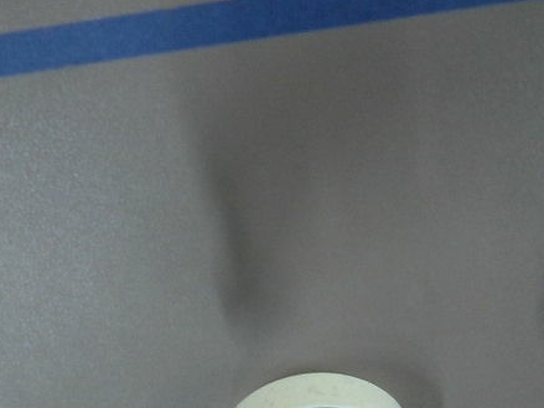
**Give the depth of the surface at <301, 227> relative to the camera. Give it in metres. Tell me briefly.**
Looks like 0.171 metres.

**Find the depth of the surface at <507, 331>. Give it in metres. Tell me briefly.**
The surface at <507, 331> sits about 0.190 metres away.

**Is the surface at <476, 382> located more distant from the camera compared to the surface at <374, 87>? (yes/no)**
yes

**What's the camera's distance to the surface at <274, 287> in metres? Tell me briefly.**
Approximately 0.180 metres.

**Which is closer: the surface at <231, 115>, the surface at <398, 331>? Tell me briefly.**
I'd say the surface at <231, 115>.

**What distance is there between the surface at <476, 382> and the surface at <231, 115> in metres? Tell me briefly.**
Best guess: 0.126 metres.

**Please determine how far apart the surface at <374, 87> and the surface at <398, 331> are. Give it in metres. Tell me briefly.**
About 0.083 metres apart.

